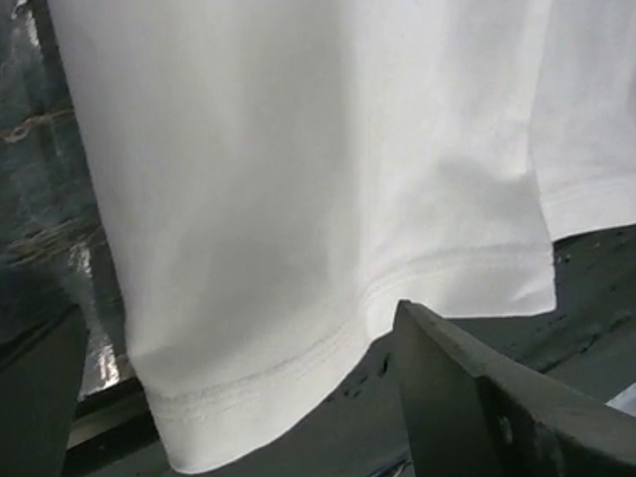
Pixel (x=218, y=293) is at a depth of 0.16 meters.
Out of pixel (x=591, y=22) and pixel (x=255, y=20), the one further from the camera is pixel (x=591, y=22).
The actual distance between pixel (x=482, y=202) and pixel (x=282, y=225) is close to 0.07 meters.
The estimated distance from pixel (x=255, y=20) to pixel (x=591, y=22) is 0.13 meters.
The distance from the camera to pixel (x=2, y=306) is 0.13 meters.
